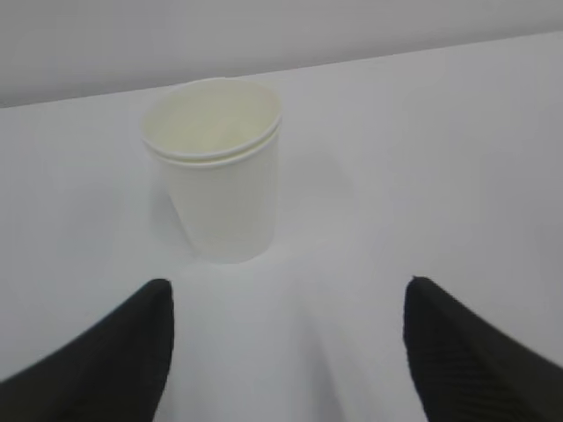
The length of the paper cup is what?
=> 4.0 inches
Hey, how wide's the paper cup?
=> 2.3 inches
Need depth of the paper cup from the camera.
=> 9.7 inches
